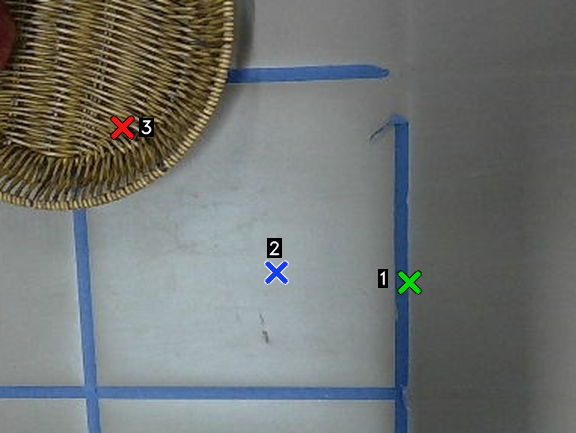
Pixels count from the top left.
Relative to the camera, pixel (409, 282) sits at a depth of 501 mm.
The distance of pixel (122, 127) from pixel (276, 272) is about 148 mm.
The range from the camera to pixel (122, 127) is 493 mm.
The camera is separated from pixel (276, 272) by 507 mm.
